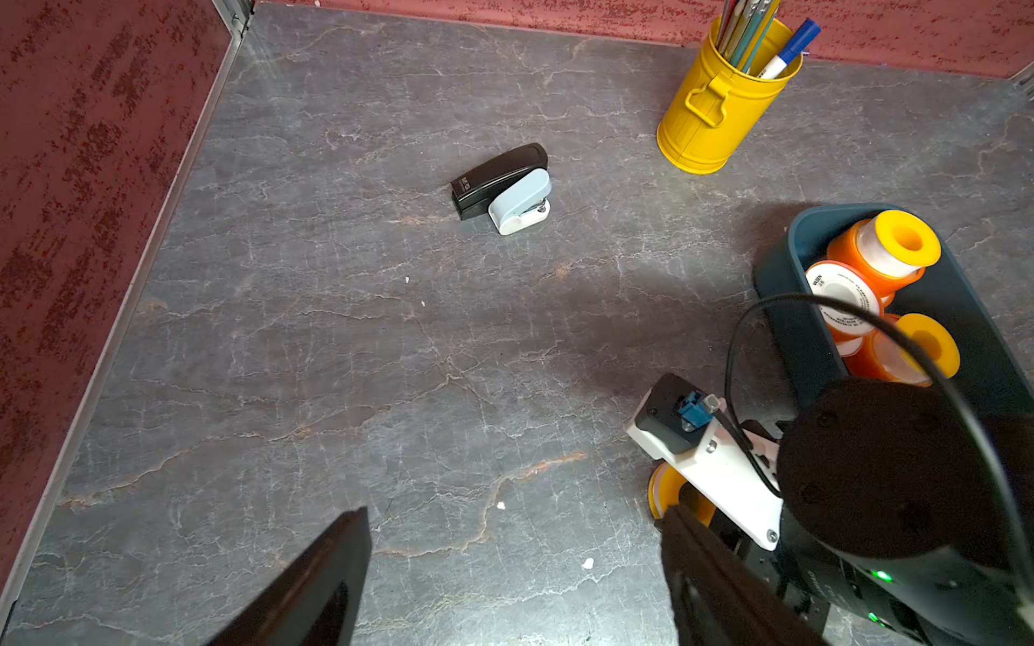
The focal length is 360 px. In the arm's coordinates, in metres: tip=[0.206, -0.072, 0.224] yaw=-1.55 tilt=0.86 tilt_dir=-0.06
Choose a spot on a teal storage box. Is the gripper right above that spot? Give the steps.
Teal storage box: at (820, 366)
Going straight down, the gripper lands at: (489, 492)
Gap right in the image ≈ 0.279 m
Gap up in the image ≈ 0.091 m
Image right, in the arm's axes = (cos(yaw), sin(yaw)) = (cos(-1.55), sin(-1.55)) = (0.021, -1.000)
Image up, in the arm's axes = (-sin(yaw), cos(yaw)) = (1.000, 0.021)
Move = gap right × image right + gap up × image up = 0.279 × (0.021, -1.000) + 0.091 × (1.000, 0.021) = (0.097, -0.277) m
Goal = tip + move = (0.206, -0.072) + (0.097, -0.277) = (0.303, -0.349) m
Length of the move = √(0.097² + (-0.277)²) = 0.293 m
Lined up (within 0.02 m)? 0.293 ≥ 0.02, so no
